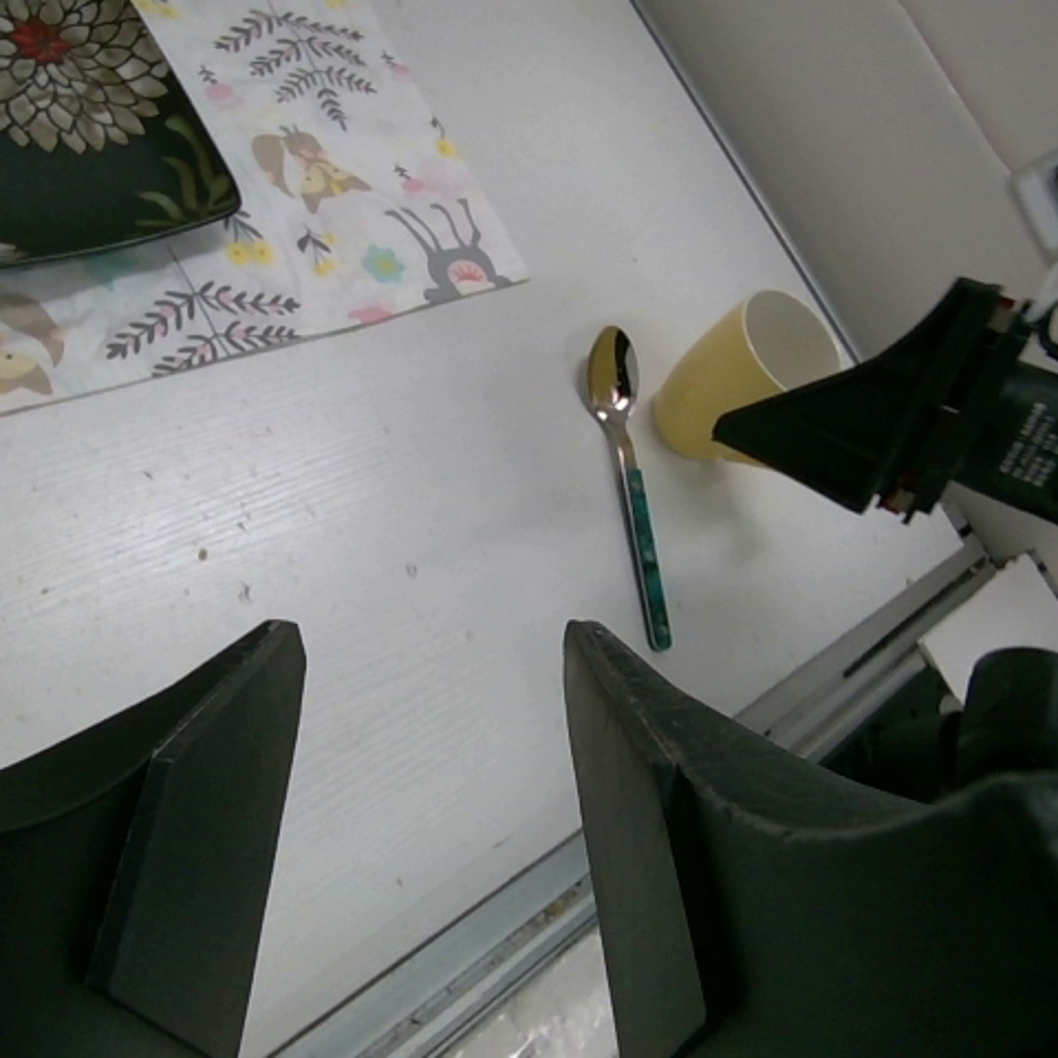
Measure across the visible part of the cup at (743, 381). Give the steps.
Real size ≈ 11.7 cm
Edge pixels: (682, 453), (807, 308)
Size in the image = sqrt((807 - 682)^2 + (453 - 308)^2) = 191 px
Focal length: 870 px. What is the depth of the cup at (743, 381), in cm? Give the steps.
Depth = focal length * real size / size in the image = 870 * 11.7 / 191 = 53.3 cm
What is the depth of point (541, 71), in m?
0.667
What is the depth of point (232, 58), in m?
0.525
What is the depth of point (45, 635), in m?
0.366
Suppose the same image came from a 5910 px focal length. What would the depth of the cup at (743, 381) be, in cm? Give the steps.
Depth = focal length * real size / size in the image = 5910 * 11.7 / 191 = 362.0 cm
